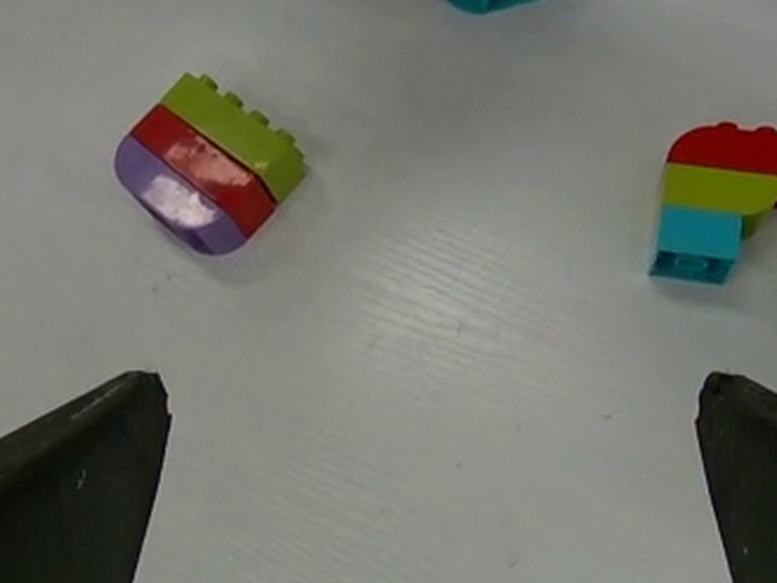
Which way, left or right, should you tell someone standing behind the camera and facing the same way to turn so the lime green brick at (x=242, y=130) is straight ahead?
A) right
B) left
B)
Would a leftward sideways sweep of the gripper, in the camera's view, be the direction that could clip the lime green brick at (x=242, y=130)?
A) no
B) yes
B)
